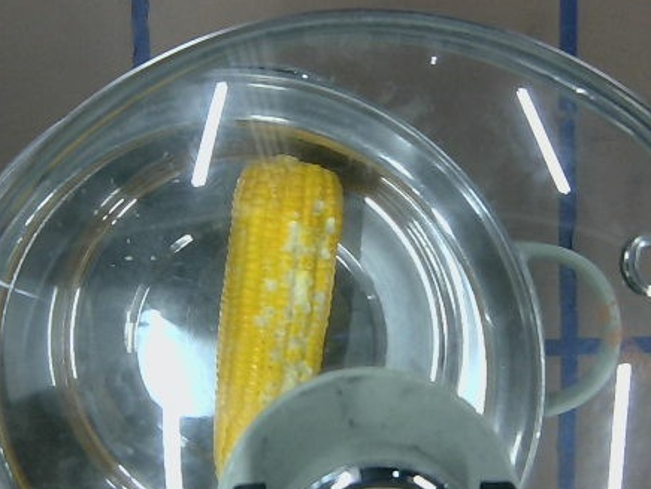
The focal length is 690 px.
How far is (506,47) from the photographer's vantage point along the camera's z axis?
187 millimetres

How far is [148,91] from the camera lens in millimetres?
188

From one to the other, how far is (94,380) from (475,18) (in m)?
0.28

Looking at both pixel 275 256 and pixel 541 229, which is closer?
pixel 275 256

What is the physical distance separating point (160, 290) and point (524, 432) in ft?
0.52

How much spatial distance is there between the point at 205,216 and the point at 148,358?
64 mm

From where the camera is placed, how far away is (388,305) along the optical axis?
1.037 ft

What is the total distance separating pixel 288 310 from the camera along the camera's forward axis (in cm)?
30.3

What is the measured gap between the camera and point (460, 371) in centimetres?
29.9

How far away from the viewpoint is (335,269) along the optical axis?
32.3 centimetres

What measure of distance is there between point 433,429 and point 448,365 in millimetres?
153

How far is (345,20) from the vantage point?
18.8 centimetres

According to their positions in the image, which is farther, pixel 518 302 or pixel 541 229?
pixel 541 229

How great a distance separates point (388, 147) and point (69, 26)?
9.41 inches

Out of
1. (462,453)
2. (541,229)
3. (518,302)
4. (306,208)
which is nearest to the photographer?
(462,453)

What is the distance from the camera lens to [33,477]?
233mm

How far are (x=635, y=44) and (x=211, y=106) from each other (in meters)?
0.29

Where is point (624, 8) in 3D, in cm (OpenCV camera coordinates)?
(16.8, -13.2, 39.5)

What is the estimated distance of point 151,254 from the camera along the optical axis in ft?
0.91

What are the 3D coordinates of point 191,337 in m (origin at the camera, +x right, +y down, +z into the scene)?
(-0.057, 0.040, 0.296)

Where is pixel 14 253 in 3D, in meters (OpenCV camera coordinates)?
(-0.090, 0.003, 0.200)

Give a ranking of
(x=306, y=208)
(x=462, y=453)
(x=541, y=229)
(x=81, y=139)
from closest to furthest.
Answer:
(x=462, y=453) → (x=81, y=139) → (x=306, y=208) → (x=541, y=229)

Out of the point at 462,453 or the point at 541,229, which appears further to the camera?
the point at 541,229
